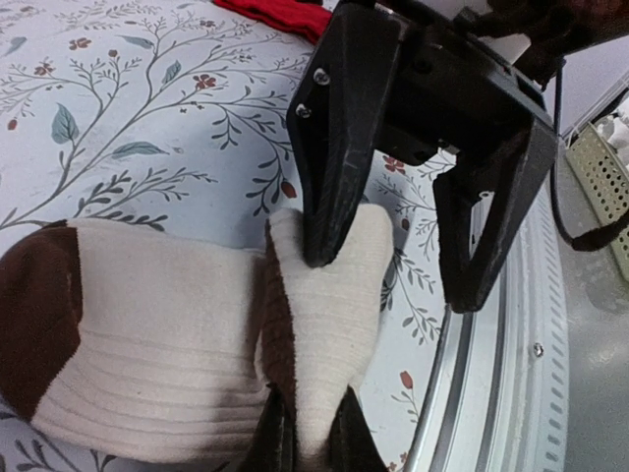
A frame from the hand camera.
What's the as-the-crow-flies distance from the surface at column 411, row 306 to the surface at column 373, row 398 in inches? Reply in plain English. Answer: Somewhere around 2.0 in.
Camera distance of the surface at column 184, row 27 in inches? Reply in plain English. Answer: Depth: 8.3 in.
How much distance separates the camera from the surface at column 495, row 250 in inches? Reply in plain English. Answer: 4.1 in or so.
Which one is farther, camera-wise: the surface at column 373, row 398 or the surface at column 411, row 306? Reply in plain English. Answer: The surface at column 411, row 306.
please estimate depth for the surface at column 424, row 232
(in inches) Reply in plain English. Answer: Close to 7.4 in.
Do you think the surface at column 80, row 247 or the surface at column 239, row 15 is closer to the camera? Reply in plain English. Answer: That's the surface at column 80, row 247.
